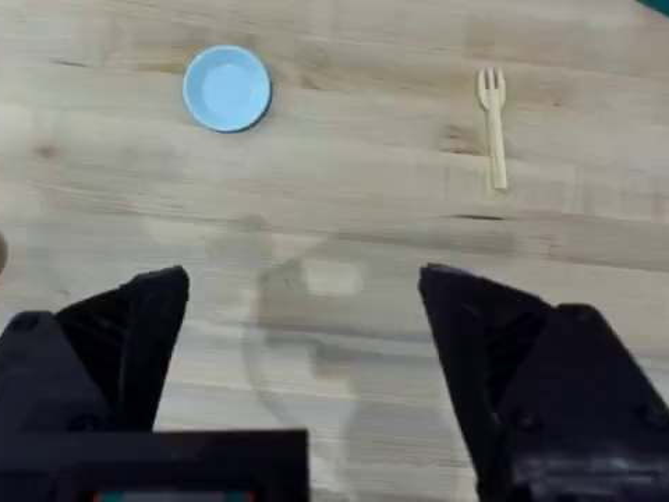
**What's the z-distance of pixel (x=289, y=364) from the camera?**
18.4 in

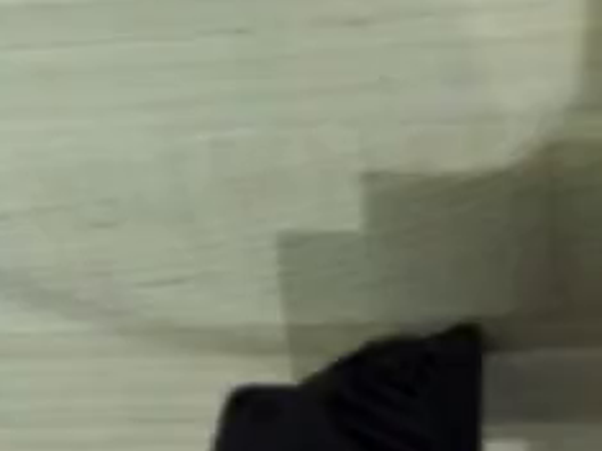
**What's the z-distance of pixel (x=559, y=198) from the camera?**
7.2 in

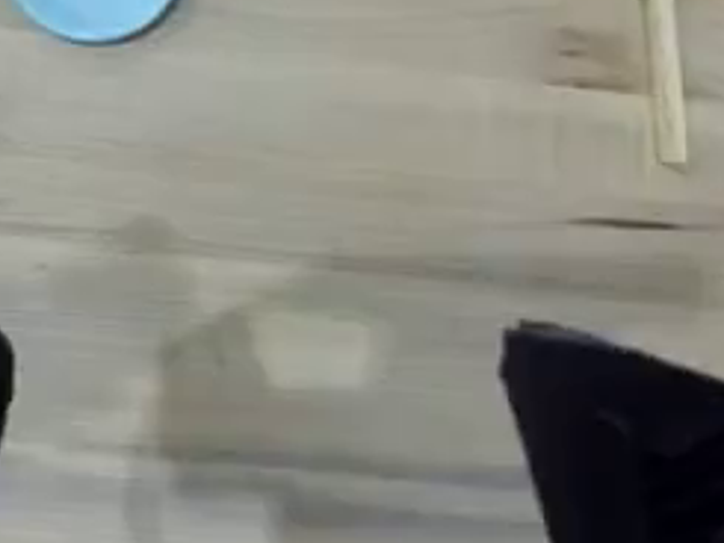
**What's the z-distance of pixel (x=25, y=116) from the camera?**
18.1 in

